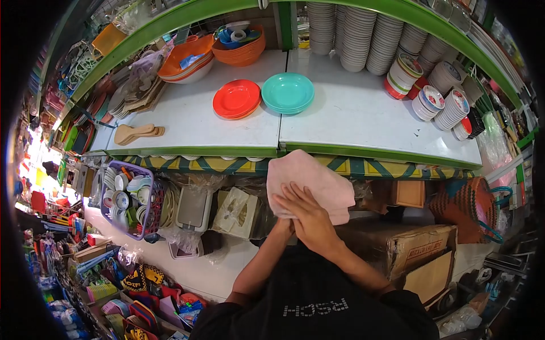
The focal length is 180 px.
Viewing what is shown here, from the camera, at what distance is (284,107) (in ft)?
1.529

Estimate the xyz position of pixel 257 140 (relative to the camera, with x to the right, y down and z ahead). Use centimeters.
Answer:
(-5.7, -8.2, 45.8)

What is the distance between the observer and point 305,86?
436 mm

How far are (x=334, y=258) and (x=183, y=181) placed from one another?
0.802m

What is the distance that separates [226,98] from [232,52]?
0.604 ft

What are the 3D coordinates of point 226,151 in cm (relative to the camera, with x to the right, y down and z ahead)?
(-15.4, -5.7, 48.6)

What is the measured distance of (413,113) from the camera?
441 millimetres

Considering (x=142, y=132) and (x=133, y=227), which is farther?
(x=133, y=227)

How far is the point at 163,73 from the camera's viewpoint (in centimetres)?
46.4

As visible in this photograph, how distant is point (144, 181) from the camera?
59.9cm

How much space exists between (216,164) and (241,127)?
0.189 meters

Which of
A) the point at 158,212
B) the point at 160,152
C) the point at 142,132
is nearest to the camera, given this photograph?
the point at 142,132

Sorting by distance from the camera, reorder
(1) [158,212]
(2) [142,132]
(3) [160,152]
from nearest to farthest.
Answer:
(2) [142,132] → (3) [160,152] → (1) [158,212]

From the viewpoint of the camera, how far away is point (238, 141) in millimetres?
461

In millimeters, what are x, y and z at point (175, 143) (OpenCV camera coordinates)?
(-329, -89, 475)

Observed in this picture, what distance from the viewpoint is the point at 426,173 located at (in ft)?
1.673

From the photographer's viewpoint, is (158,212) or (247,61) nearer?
(247,61)

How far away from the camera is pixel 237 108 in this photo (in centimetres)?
46.9

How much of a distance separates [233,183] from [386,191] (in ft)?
2.576

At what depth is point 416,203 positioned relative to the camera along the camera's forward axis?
644mm

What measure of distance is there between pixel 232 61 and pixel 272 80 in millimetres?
196

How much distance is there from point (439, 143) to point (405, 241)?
1.169 feet

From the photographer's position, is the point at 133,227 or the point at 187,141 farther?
the point at 133,227
